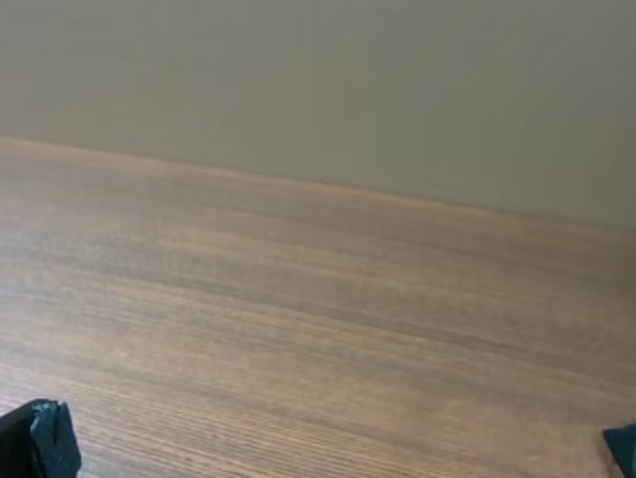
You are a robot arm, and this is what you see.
1. camera to point x=250, y=475 longer than camera to point x=34, y=89? (Y/N)
N
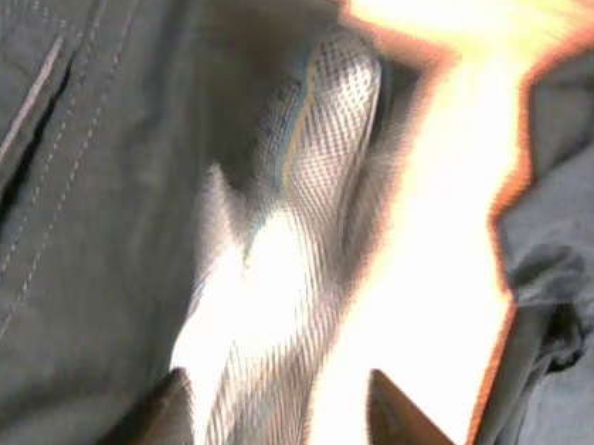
2. camera to point x=176, y=389 longer than camera to point x=91, y=182? (Y/N)
N
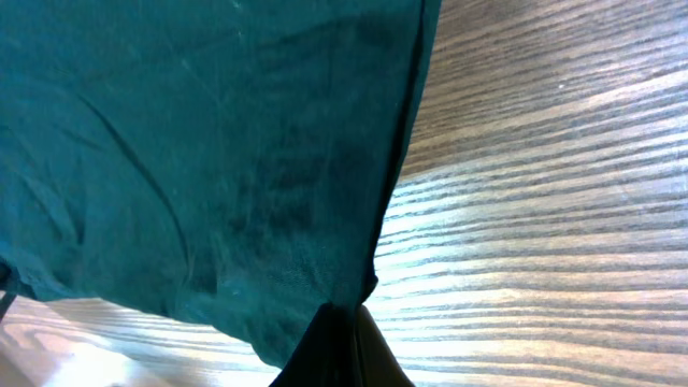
3. camera to point x=304, y=357 longer than camera to point x=440, y=146? (Y/N)
N
